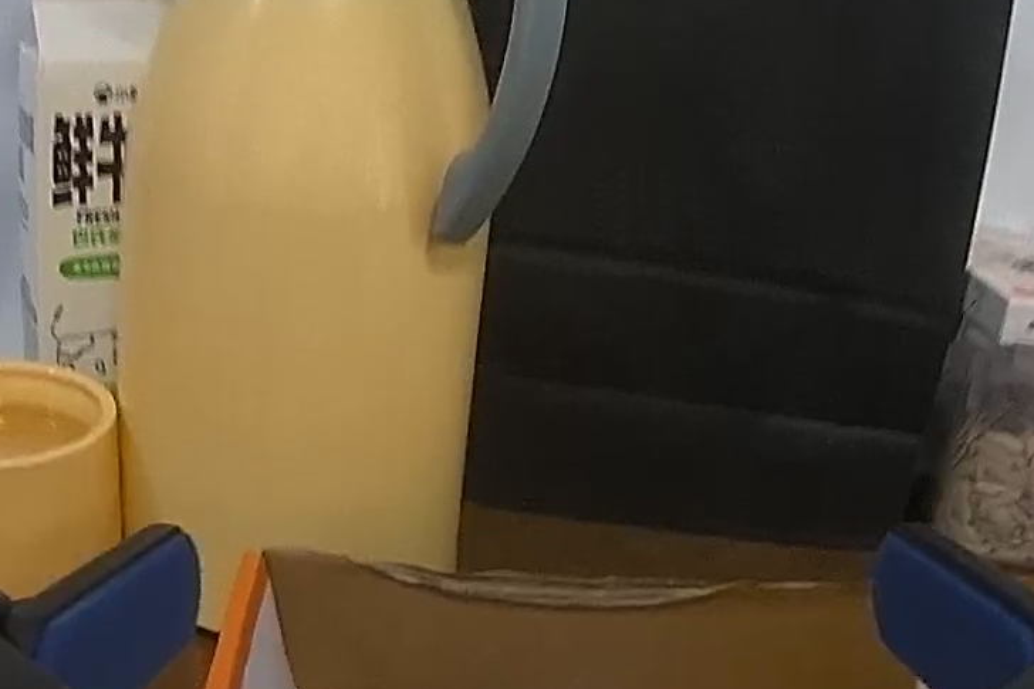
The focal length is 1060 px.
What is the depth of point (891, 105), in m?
0.457
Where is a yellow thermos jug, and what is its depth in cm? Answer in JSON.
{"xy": [328, 152], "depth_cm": 33.3}
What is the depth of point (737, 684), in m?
0.335
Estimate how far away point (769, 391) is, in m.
0.492
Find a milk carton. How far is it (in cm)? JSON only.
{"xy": [84, 50], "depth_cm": 40.9}
